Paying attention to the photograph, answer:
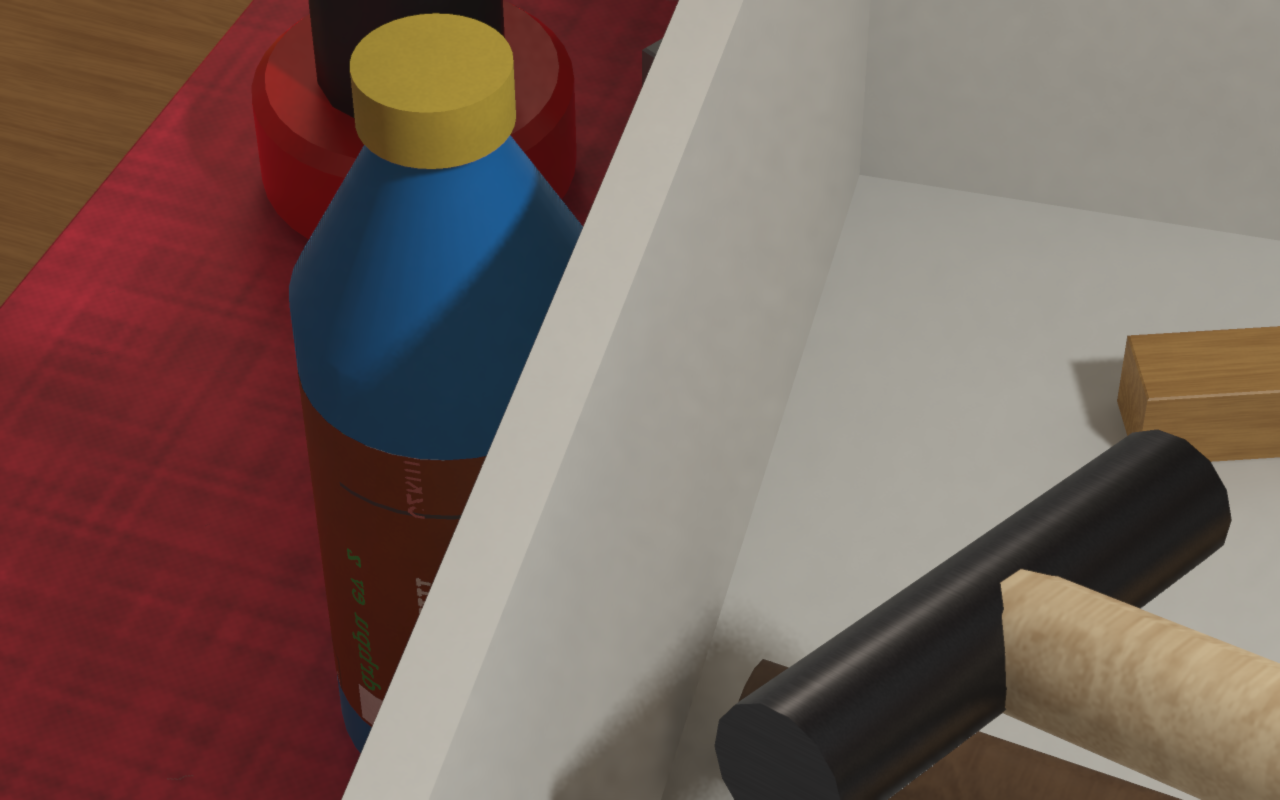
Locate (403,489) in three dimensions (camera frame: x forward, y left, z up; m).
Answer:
(0.540, 0.046, -0.018)

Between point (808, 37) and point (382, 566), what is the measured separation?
16.0cm

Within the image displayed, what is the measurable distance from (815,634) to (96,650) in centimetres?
16.7

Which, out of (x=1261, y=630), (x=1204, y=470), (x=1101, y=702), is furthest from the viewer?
(x=1261, y=630)

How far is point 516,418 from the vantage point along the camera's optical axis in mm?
450

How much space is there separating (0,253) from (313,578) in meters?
1.14

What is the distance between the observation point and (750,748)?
0.44 metres

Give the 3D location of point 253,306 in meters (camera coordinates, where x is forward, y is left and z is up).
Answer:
(0.724, 0.102, 0.025)

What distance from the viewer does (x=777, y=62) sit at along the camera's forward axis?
58.6 cm

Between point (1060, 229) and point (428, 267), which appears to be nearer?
point (428, 267)

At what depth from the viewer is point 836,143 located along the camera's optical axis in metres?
0.70

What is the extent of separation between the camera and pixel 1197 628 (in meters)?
0.64

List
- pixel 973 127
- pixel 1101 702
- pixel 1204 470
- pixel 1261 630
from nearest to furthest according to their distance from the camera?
pixel 1101 702 < pixel 1204 470 < pixel 1261 630 < pixel 973 127

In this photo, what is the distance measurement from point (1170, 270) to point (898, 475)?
0.353 ft

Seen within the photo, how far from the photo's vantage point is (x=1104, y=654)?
1.460 ft

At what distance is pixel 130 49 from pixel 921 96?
1.25 m

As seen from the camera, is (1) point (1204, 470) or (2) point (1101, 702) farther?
(1) point (1204, 470)

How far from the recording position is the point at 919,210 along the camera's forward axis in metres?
0.75

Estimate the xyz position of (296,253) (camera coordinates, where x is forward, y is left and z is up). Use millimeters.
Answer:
(739, 92, 39)

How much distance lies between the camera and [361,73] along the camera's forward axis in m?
0.50

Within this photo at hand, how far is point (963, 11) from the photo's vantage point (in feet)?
2.33

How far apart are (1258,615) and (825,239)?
0.493 ft

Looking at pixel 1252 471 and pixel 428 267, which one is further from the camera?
pixel 1252 471
